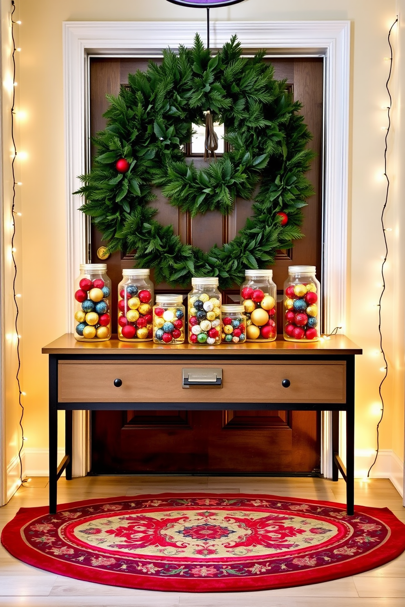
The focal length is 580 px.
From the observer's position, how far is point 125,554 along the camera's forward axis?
7.04 ft

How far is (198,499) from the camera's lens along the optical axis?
2.65 m

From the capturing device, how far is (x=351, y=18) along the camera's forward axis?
2830 millimetres

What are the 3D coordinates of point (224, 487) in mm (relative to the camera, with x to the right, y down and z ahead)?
(107, 899, 2834)

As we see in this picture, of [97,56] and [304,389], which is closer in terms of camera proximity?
[304,389]

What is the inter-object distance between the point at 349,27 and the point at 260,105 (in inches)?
23.1

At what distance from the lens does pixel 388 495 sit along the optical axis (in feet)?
9.04

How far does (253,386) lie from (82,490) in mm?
1024

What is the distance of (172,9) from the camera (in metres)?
2.84

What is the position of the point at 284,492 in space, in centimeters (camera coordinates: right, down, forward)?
(39, 90, 276)

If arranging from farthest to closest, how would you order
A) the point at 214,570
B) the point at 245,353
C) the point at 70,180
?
the point at 70,180 > the point at 245,353 > the point at 214,570

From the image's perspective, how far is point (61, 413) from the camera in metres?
2.95

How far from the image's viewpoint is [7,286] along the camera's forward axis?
2742 mm

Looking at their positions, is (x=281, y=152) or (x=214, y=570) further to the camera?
(x=281, y=152)

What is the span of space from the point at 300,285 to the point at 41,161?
143 centimetres

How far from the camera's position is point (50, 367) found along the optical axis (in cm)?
245

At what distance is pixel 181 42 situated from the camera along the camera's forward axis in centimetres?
282

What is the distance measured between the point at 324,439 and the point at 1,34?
2.48 m

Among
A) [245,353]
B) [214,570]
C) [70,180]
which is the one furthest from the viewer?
[70,180]

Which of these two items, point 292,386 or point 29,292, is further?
point 29,292

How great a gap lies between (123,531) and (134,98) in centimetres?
196

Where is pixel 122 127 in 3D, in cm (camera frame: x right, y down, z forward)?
(-38, -84, 277)

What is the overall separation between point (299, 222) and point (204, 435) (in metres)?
1.19
